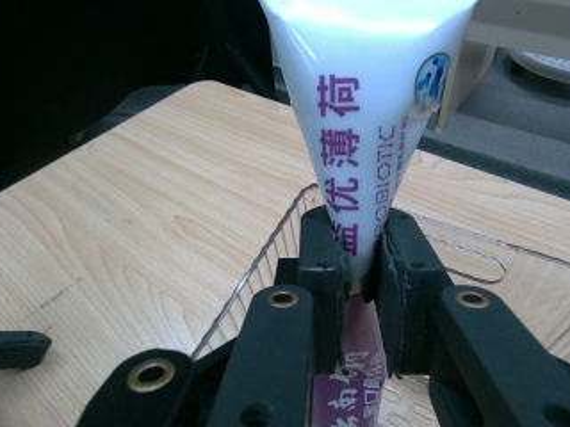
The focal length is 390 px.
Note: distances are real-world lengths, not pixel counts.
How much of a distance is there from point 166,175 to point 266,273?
244 mm

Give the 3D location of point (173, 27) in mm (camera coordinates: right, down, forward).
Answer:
(-415, -703, 1498)

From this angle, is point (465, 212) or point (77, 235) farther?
point (77, 235)

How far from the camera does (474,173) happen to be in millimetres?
320

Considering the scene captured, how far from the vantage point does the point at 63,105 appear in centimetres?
134.7

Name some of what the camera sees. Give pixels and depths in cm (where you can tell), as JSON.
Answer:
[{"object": "clear plastic tray", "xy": [558, 294]}, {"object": "white tube", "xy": [360, 107], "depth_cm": 6.8}]

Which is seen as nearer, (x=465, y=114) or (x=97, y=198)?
(x=97, y=198)

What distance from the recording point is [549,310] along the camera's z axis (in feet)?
0.43

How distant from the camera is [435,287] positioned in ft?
0.24

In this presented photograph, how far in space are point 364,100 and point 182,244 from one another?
251 millimetres

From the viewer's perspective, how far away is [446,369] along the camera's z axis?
68mm

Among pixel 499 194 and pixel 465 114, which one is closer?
pixel 499 194

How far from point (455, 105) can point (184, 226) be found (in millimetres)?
1330

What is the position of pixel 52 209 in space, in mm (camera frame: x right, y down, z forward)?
(-194, -4, 343)

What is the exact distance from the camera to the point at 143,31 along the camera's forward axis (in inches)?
55.99

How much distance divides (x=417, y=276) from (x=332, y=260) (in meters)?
0.02

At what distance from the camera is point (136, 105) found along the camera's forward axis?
1564 millimetres

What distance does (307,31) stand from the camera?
64 millimetres
